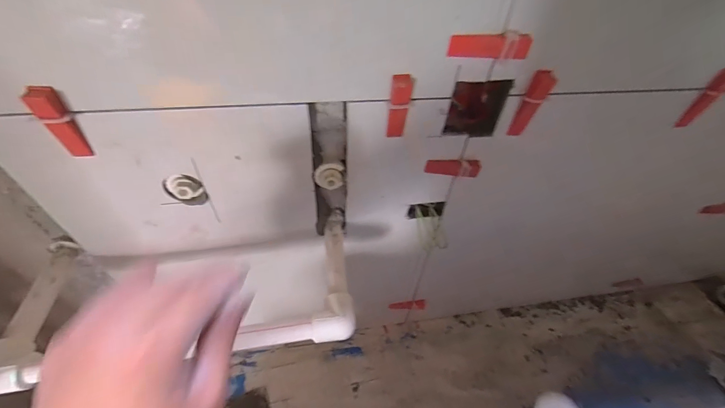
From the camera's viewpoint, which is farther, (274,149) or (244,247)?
(244,247)

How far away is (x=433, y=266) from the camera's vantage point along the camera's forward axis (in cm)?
90.0

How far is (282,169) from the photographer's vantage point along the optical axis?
389mm

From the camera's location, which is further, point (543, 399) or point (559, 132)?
point (559, 132)

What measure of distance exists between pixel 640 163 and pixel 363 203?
787 mm

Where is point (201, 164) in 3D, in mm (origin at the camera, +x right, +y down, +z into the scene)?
(-186, -45, 364)

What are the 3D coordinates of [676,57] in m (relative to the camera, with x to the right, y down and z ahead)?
(0.415, -0.194, 0.415)

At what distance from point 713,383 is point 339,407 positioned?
2.693ft

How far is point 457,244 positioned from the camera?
2.838 ft

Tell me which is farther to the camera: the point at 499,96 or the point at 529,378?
the point at 529,378

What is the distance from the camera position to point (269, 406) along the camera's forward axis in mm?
636

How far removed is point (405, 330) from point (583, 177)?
0.707 meters

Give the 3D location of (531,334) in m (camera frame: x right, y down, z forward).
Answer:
(0.405, 0.314, 0.755)

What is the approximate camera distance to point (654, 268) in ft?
3.738

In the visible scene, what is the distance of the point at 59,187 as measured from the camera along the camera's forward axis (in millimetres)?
356

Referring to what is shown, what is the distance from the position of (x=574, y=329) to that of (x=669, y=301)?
0.304 m

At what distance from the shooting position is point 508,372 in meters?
0.698

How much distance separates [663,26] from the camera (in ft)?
1.435

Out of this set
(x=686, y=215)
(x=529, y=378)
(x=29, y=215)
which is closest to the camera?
(x=29, y=215)

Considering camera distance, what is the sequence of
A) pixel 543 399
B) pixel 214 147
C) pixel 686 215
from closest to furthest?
1. pixel 214 147
2. pixel 543 399
3. pixel 686 215

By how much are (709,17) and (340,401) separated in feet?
2.693

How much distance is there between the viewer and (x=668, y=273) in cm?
110.7

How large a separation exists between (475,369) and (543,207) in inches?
26.17
